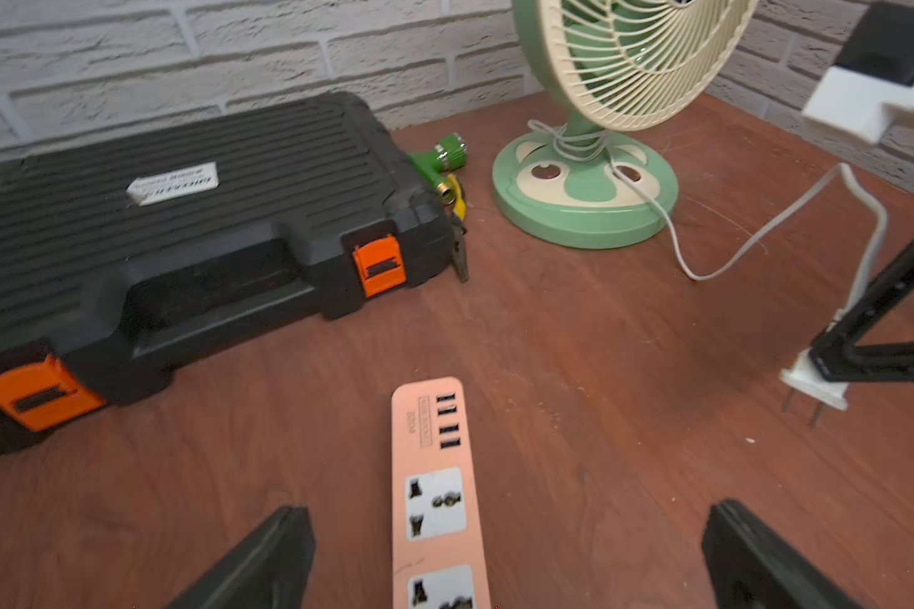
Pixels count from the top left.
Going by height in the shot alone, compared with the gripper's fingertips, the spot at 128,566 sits lower.
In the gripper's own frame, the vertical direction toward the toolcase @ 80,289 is down.
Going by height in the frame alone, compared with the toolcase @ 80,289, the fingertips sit lower.
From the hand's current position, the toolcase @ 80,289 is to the left.
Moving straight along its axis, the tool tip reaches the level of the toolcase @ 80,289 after 175 mm.
